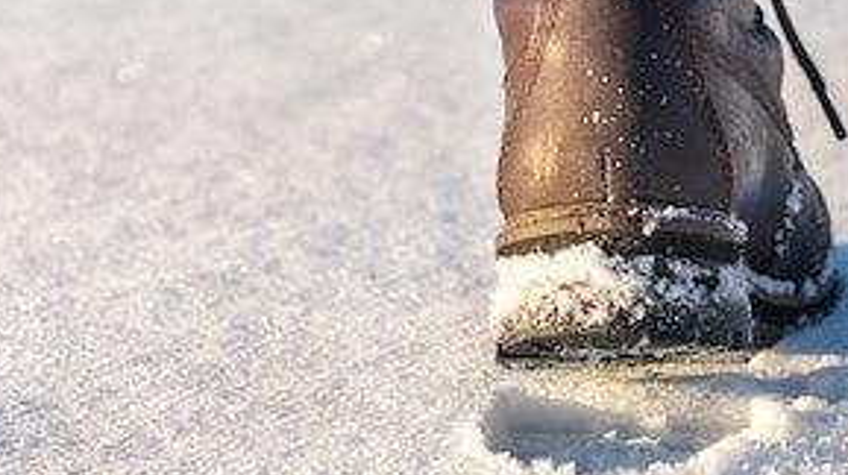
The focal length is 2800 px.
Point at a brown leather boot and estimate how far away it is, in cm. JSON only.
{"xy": [638, 63], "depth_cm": 94.8}
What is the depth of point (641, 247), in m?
0.922
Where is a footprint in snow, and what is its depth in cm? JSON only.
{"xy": [705, 406], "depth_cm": 92.2}
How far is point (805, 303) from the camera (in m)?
0.999
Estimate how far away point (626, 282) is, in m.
0.909
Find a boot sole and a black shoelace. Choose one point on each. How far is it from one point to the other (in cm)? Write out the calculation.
Boot sole: pixel (641, 288), depth ≈ 90.8 cm
Black shoelace: pixel (799, 51), depth ≈ 102.9 cm
Difference in the image plane ≈ 9.0 cm
Depth difference = 102.9 - 90.8 = 12.1 cm
Straight-line distance = √(difference in the image plane² + depth difference²) = √(9.0² + 12.1²) = 15.1 cm
